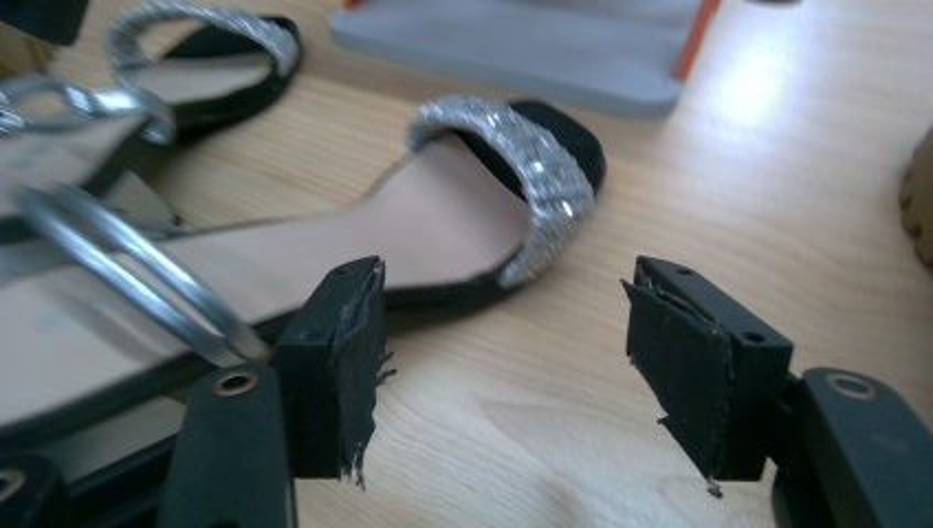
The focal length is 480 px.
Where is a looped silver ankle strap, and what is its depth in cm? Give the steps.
Location: (234, 350)
Opposite edges: (126, 296), (162, 249)
Apparent size = sqrt((162 - 126)^2 + (296 - 249)^2) = 59 px
Real size ≈ 1.4 cm
Distance = focal length * real size / apparent size = 480 * 1.4 / 59 = 11.4 cm
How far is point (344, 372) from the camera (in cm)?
7.3
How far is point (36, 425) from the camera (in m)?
0.094
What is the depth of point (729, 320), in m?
0.076
